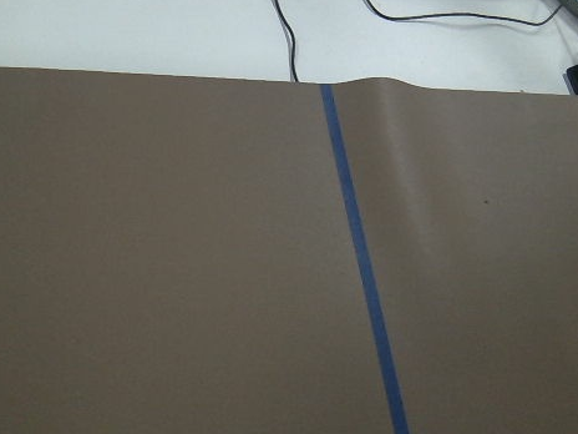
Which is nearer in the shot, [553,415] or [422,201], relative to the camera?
[553,415]

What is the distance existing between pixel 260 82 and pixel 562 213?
0.901ft

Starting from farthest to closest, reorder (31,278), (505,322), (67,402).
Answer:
(505,322), (31,278), (67,402)

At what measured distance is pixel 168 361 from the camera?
1.171 feet

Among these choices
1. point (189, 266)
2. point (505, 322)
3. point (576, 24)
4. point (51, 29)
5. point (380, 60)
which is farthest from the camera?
point (576, 24)

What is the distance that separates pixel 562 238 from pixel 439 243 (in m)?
0.114

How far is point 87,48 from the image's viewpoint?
0.575 m

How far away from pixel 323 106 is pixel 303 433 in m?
0.256

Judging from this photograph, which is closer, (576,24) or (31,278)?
(31,278)

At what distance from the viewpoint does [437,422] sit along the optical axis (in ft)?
1.261

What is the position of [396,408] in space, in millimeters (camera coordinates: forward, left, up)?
(381, -70, -124)

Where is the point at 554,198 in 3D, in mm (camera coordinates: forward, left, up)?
(500, -226, 15)

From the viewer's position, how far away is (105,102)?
1.407 feet

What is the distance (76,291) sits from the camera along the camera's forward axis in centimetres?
36.1

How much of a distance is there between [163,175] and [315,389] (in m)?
0.181

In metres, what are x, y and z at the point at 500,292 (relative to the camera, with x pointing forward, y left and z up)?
(0.442, -0.158, -0.057)

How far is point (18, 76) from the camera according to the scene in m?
0.419

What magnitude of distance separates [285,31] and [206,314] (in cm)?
39.5

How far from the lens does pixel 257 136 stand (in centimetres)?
45.0

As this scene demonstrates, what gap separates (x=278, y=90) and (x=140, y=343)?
0.767 ft

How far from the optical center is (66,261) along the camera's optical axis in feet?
1.208

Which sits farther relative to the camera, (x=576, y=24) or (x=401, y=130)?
(x=576, y=24)

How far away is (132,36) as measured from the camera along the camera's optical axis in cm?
59.7
